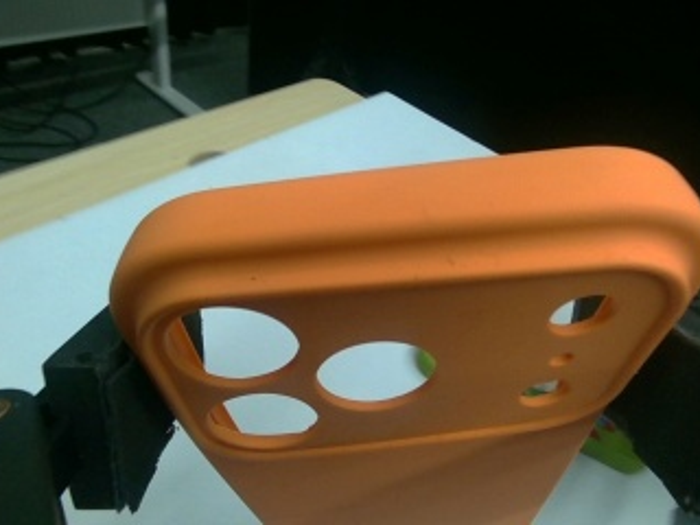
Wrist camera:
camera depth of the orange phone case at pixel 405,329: 0.060m
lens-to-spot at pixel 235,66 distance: 2.061m
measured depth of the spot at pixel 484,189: 0.055m
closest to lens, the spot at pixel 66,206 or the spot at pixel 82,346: The spot at pixel 82,346
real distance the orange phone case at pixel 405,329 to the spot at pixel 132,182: 0.416m
